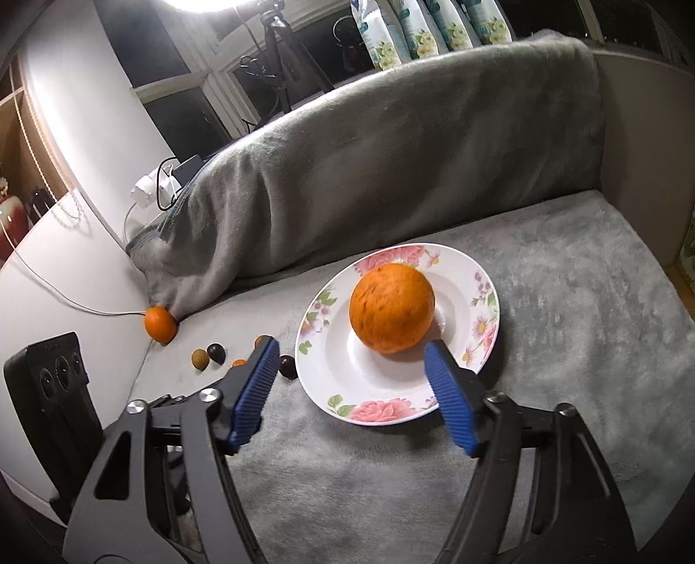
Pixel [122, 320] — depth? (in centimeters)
41.5 centimeters from the camera.
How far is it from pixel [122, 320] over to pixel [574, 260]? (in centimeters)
74.7 centimeters or so.
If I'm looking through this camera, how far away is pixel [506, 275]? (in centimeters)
The camera is 22.0 centimeters from pixel [506, 275].
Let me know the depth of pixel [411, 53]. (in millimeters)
It's roughly 310 millimeters from the lens.
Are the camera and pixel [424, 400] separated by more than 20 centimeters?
no
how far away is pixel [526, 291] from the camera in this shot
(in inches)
Maybe 7.8 inches.
